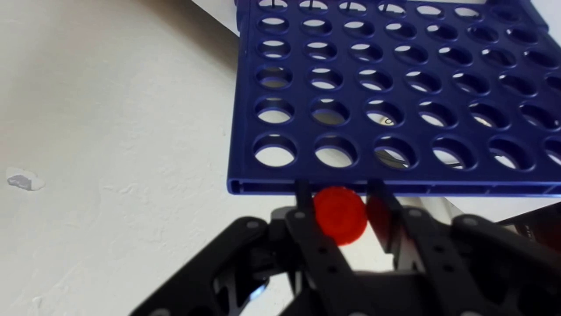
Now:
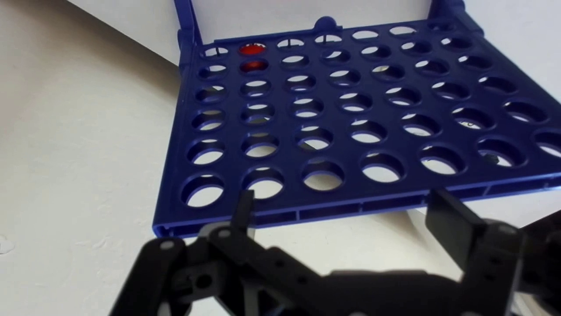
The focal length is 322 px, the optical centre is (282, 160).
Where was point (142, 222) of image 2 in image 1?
[166, 172]
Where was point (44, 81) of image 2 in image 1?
[71, 16]
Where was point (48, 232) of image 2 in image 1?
[77, 173]
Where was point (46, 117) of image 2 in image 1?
[73, 55]
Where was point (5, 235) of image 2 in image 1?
[35, 172]
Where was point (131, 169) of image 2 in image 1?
[157, 118]
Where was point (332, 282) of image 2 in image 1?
on the gripper
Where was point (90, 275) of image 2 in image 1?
[117, 219]
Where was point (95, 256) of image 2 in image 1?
[122, 201]
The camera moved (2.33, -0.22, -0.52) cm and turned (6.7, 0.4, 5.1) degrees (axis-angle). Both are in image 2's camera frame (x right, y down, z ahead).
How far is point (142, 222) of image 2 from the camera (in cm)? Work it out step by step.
Match in image 1: (166, 172)
Lens distortion: small
With the camera's turn undone = (166, 172) rotated by (-6.7, -0.4, -5.1) degrees = (165, 221)
Shift in x = 165 - 142 = 23 px
Pixels from centre = 165 - 282 = -117 px
Depth = (focal length × move right - pixels from centre × move ahead) / shift = (322 × 2.33 - (-117) × (-0.52)) / 23 = (750.26 - 60.84) / 23 = 689.42 / 23 = 30.0 cm
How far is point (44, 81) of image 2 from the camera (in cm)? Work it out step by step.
Match in image 1: (71, 16)
Lens distortion: small
With the camera's turn undone = (71, 16) rotated by (-6.7, -0.4, -5.1) degrees = (66, 77)
Shift in x = 66 - 44 = 22 px
Pixels from centre = 66 - 282 = -216 px
Depth = (focal length × move right - pixels from centre × move ahead) / shift = (322 × 2.33 - (-216) × (-0.52)) / 22 = (750.26 - 112.32) / 22 = 637.94 / 22 = 29.0 cm
